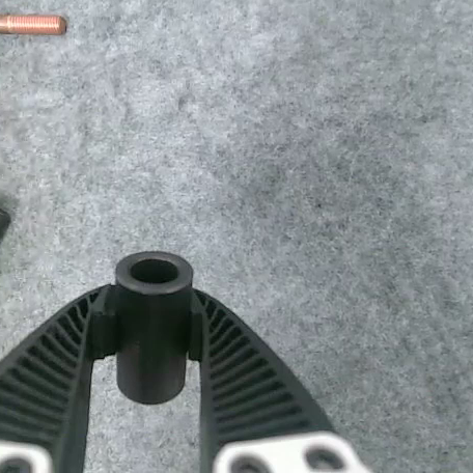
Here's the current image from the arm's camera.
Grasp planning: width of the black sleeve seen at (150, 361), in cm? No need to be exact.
The width of the black sleeve seen at (150, 361) is 2 centimetres.
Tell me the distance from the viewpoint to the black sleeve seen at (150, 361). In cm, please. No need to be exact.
Seen from the camera, the black sleeve seen at (150, 361) lies at a depth of 12 centimetres.
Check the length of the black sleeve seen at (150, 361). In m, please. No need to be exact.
At its longest, the black sleeve seen at (150, 361) measures roughly 0.04 metres.
